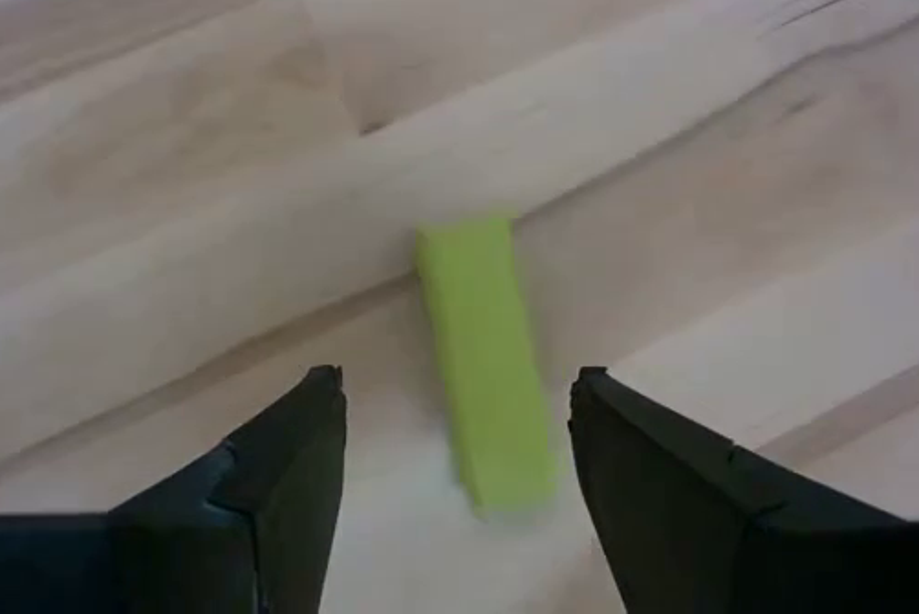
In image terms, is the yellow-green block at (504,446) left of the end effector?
no
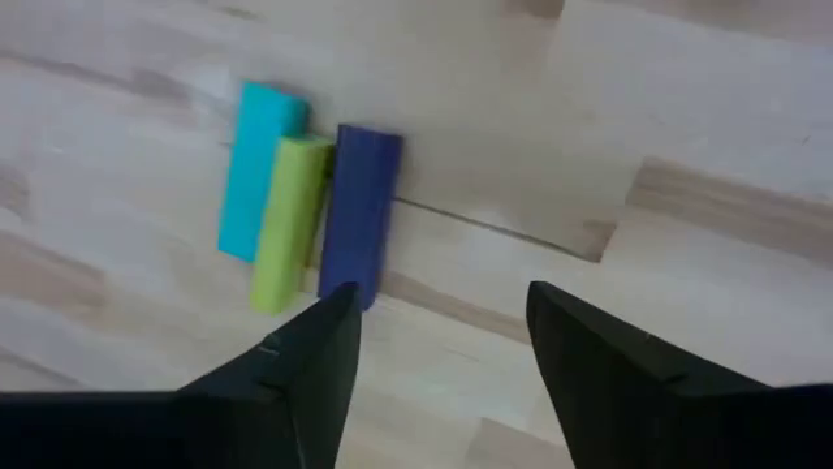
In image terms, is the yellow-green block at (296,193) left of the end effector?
yes
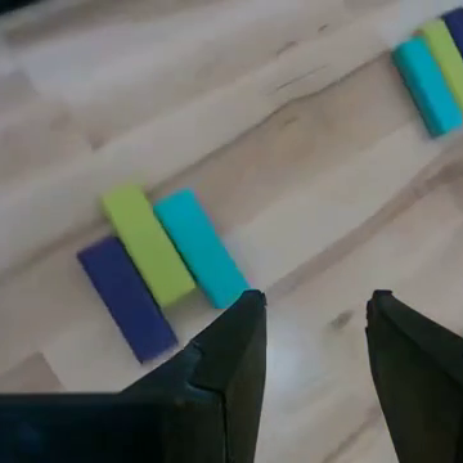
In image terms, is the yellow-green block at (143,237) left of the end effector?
yes
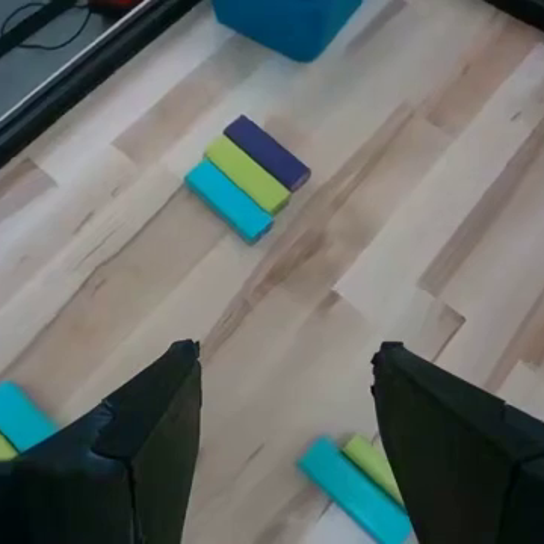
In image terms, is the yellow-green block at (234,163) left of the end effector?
yes
